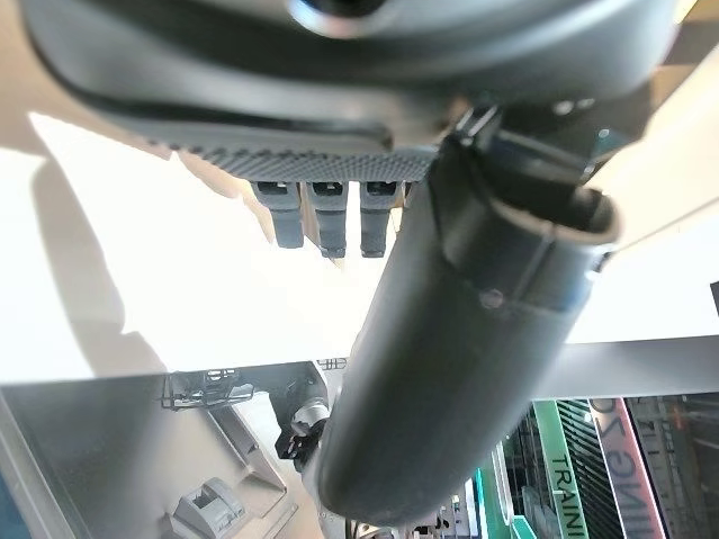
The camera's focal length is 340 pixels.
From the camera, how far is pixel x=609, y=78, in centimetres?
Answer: Its depth is about 5.0 cm.
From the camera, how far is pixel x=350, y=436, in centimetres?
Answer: Its depth is about 8.5 cm.
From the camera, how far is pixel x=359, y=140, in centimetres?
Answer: Its depth is about 6.2 cm.
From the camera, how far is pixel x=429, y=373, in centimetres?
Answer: Its depth is about 6.8 cm.
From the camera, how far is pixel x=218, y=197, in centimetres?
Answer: Its depth is about 15.6 cm.
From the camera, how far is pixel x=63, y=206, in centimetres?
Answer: Its depth is about 12.0 cm.
